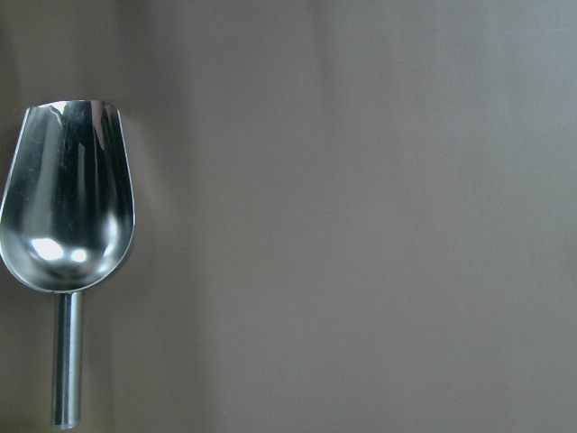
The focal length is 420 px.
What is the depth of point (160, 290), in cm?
34.6
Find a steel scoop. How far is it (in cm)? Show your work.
Pixel: (68, 198)
Edge pixels: (4, 264), (120, 264)
Size in pixels = 120 - 4 = 116 px
Real size ≈ 8.0 cm
Distance = focal length * real size / size in pixels = 420 * 8.0 / 116 = 29.0 cm
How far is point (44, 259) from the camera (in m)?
0.306
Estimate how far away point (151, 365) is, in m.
0.349
